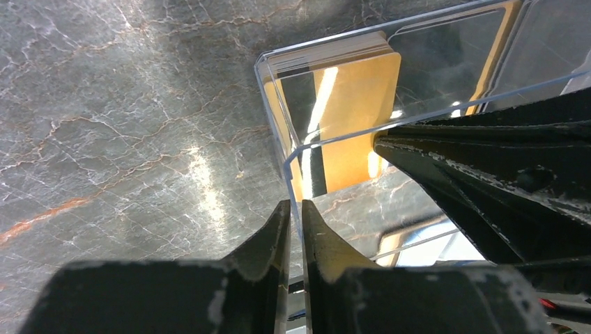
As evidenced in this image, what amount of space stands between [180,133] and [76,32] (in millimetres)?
55

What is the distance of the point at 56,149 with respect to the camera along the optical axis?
5.21 inches

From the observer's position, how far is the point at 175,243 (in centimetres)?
20.7

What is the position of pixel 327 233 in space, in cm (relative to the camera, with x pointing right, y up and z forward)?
(0.9, -2.1, 9.9)

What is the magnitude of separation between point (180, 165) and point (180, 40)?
0.219 feet

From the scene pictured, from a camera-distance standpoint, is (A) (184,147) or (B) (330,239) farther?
(A) (184,147)

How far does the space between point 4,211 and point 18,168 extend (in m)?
0.033

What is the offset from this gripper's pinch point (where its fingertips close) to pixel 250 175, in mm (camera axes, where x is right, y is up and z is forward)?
(-27, 14, 29)

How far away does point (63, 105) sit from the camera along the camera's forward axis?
119 mm

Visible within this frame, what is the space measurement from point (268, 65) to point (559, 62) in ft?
0.576

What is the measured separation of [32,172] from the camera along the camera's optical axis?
5.39 inches

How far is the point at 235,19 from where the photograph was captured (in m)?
0.115

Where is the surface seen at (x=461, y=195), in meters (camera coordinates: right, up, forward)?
(0.068, -0.011, 0.126)

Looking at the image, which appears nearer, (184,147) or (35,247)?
(184,147)

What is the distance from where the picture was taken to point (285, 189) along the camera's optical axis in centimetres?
19.7

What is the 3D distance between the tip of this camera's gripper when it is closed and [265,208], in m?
0.060

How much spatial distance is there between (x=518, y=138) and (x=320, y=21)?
0.279 ft

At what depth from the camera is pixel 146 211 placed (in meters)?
0.175

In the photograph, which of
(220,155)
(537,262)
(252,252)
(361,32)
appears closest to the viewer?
(252,252)

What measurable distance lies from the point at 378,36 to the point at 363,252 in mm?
227

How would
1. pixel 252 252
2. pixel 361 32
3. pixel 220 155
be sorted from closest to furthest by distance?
1. pixel 252 252
2. pixel 361 32
3. pixel 220 155

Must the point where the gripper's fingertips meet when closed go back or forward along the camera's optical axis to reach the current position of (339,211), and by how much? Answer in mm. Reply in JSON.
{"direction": "forward", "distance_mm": 84}

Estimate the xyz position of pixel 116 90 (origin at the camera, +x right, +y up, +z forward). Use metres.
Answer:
(-0.074, 0.032, 0.121)

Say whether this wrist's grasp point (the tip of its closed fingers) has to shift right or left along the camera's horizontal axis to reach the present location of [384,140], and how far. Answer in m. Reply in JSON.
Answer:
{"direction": "right", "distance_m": 0.043}

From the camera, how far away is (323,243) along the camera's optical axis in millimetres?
90

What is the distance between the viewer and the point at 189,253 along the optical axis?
0.220m
